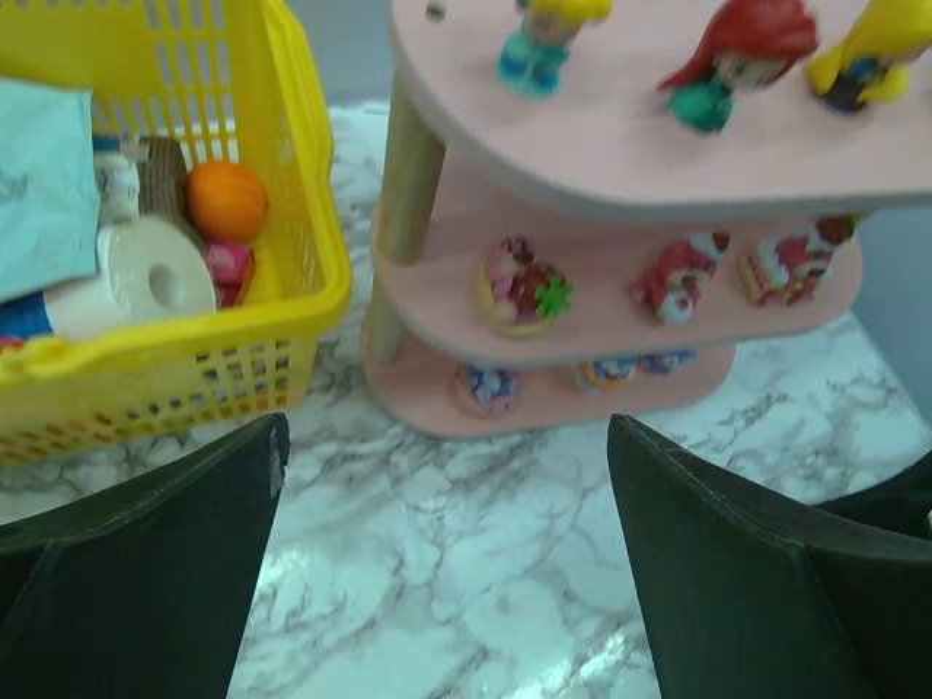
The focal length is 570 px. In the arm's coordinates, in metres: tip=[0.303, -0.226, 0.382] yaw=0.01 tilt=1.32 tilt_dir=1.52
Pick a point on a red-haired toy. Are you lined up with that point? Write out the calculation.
Red-haired toy: pixel (755, 40)
Spot straight below the gripper: (365, 561)
Offset right in the image: about 0.098 m
Offset up in the image: about 0.133 m
Image right, in the arm's axes = (cos(yaw), sin(yaw)) = (cos(0.01), sin(0.01)) = (1.000, 0.010)
Image up, in the arm's axes = (-sin(yaw), cos(yaw)) = (-0.010, 1.000)
Move = offset right * image right + offset up * image up = 0.098 * (1.000, 0.010) + 0.133 * (-0.010, 1.000) = (0.097, 0.134) m
New position = tip + move = (0.303, -0.226) + (0.097, 0.134) = (0.400, -0.092) m
Distance to move = sqrt(0.097^2 + 0.134^2) = 0.165 m
Lined up (within 0.02 m)? 0.165 >= 0.02, so no
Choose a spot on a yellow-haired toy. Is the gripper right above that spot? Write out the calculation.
Yellow-haired toy: pixel (535, 51)
Spot straight below the gripper: (365, 561)
Offset right in the image: about 0.028 m
Offset up in the image: about 0.140 m
Image right, in the arm's axes = (cos(yaw), sin(yaw)) = (cos(0.01), sin(0.01)) = (1.000, 0.010)
Image up, in the arm's axes = (-sin(yaw), cos(yaw)) = (-0.010, 1.000)
Move = offset right * image right + offset up * image up = 0.028 * (1.000, 0.010) + 0.140 * (-0.010, 1.000) = (0.027, 0.140) m
New position = tip + move = (0.303, -0.226) + (0.027, 0.140) = (0.330, -0.086) m
Distance to move = sqrt(0.027^2 + 0.140^2) = 0.143 m
Lined up (within 0.02 m)? 0.143 >= 0.02, so no
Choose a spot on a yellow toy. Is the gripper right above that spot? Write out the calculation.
Yellow toy: pixel (865, 69)
Spot straight below the gripper: (365, 561)
Offset right in the image: about 0.174 m
Offset up in the image: about 0.162 m
Image right, in the arm's axes = (cos(yaw), sin(yaw)) = (cos(0.01), sin(0.01)) = (1.000, 0.010)
Image up, in the arm's axes = (-sin(yaw), cos(yaw)) = (-0.010, 1.000)
Move = offset right * image right + offset up * image up = 0.174 * (1.000, 0.010) + 0.162 * (-0.010, 1.000) = (0.172, 0.164) m
New position = tip + move = (0.303, -0.226) + (0.172, 0.164) = (0.475, -0.062) m
Distance to move = sqrt(0.172^2 + 0.164^2) = 0.238 m
Lined up (within 0.02 m)? 0.238 >= 0.02, so no
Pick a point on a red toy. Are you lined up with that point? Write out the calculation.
Red toy: pixel (672, 284)
Spot straight below the gripper: (365, 561)
Offset right in the image: about 0.171 m
Offset up in the image: about 0.149 m
Image right, in the arm's axes = (cos(yaw), sin(yaw)) = (cos(0.01), sin(0.01)) = (1.000, 0.010)
Image up, in the arm's axes = (-sin(yaw), cos(yaw)) = (-0.010, 1.000)
Move = offset right * image right + offset up * image up = 0.171 * (1.000, 0.010) + 0.149 * (-0.010, 1.000) = (0.170, 0.151) m
New position = tip + move = (0.303, -0.226) + (0.170, 0.151) = (0.473, -0.075) m
Distance to move = sqrt(0.170^2 + 0.151^2) = 0.227 m
Lined up (within 0.02 m)? 0.227 >= 0.02, so no
